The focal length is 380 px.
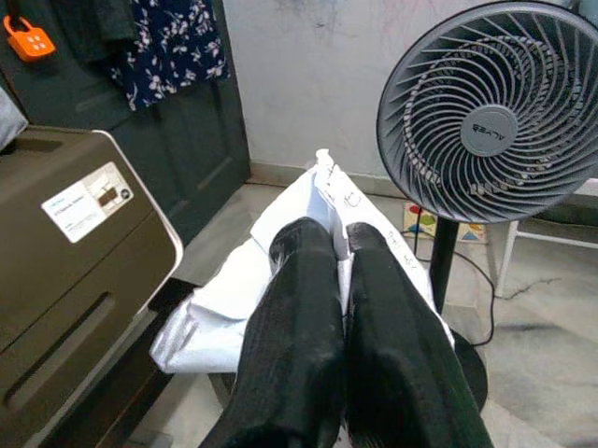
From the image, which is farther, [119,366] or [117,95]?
[117,95]

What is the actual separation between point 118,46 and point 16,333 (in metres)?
0.74

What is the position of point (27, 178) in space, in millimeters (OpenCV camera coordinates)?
(-258, -39, 361)

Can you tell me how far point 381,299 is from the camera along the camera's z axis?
2.56 inches

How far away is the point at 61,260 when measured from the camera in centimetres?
37.1

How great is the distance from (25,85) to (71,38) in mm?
142

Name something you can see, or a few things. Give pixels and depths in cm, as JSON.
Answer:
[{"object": "crumpled white paper", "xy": [230, 303], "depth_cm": 10.1}]

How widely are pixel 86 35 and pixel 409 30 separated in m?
0.84

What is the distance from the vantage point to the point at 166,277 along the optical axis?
1.617ft

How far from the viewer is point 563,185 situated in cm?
42.9

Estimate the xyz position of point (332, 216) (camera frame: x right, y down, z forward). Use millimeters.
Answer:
(8, -1, 96)

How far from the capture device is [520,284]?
103.6 cm

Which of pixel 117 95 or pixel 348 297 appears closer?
pixel 348 297

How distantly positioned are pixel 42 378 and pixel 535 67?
57.1 cm

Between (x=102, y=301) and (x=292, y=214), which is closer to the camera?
(x=292, y=214)

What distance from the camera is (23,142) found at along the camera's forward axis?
1.475 feet

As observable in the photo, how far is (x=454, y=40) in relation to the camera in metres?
0.40

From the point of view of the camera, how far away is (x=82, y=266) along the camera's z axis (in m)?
0.39
